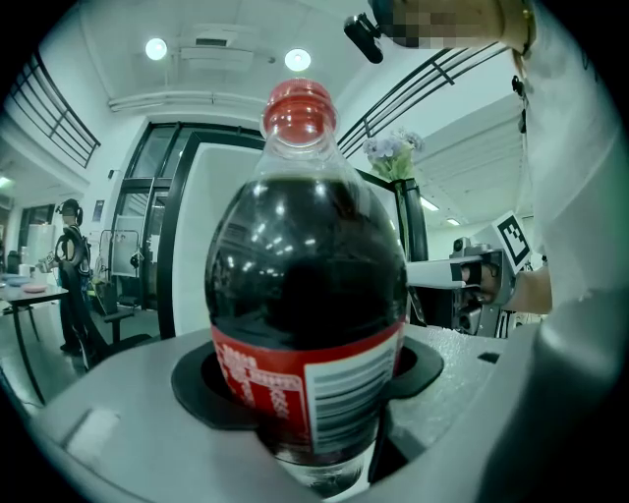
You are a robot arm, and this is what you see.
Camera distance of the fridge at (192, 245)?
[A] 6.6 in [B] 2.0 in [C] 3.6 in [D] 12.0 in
[A]
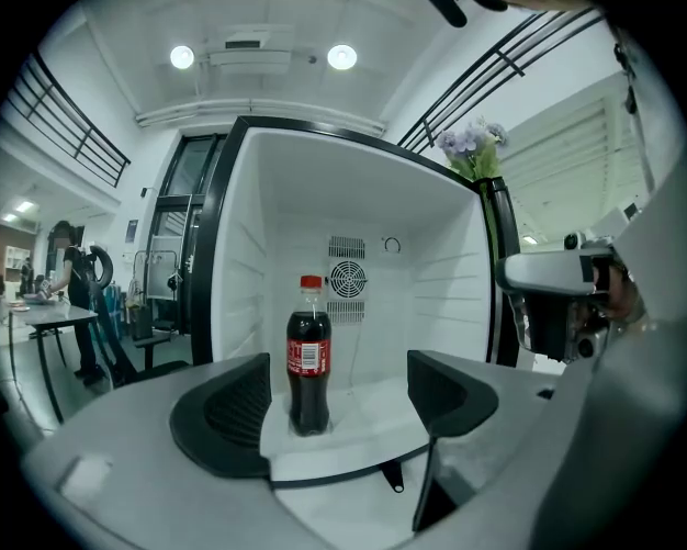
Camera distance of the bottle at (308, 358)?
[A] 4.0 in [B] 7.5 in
[B]
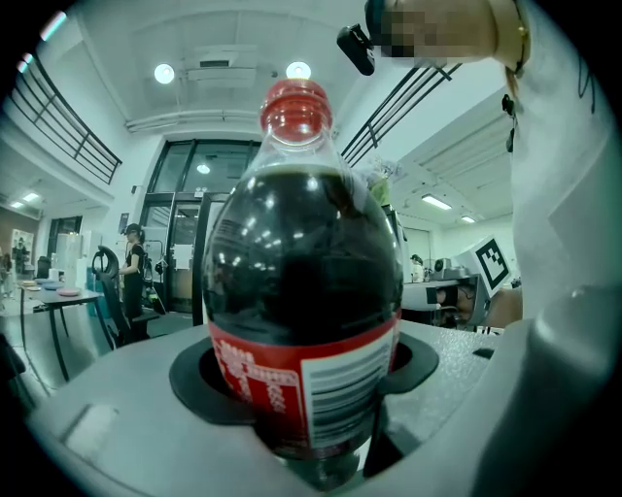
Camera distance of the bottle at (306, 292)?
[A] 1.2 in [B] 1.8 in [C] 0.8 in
[B]
